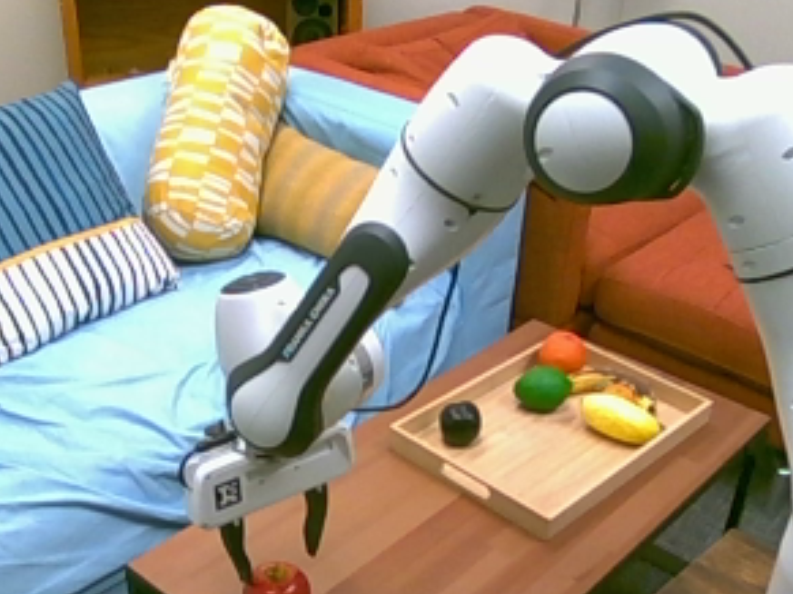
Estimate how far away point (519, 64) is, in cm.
82.9
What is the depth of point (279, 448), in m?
1.00
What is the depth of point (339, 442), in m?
1.21
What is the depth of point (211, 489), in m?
1.13
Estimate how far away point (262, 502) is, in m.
1.18
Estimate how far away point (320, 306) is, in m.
0.93
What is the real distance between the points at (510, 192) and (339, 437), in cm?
40.2
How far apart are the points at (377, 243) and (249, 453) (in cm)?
33.3
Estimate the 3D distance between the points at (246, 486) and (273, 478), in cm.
3.4
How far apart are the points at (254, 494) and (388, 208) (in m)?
0.39
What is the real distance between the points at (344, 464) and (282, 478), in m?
0.08
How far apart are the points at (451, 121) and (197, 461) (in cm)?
45.4
